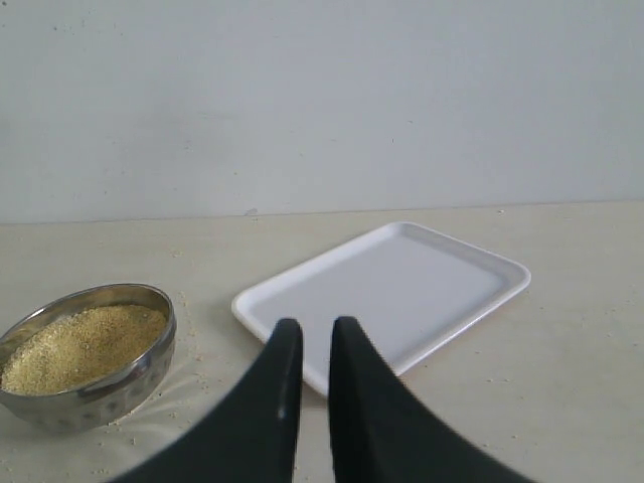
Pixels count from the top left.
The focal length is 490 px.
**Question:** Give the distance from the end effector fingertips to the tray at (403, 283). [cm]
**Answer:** 41.2cm

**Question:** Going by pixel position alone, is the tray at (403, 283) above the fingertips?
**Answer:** yes

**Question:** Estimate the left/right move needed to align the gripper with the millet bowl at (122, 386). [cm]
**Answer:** 13.7cm left

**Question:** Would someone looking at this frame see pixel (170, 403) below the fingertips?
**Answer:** yes

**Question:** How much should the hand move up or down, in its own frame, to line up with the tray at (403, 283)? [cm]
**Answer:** 17.2cm down

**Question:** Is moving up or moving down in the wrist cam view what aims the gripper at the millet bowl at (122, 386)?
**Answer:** down

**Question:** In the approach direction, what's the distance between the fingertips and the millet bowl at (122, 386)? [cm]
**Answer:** 19.1cm

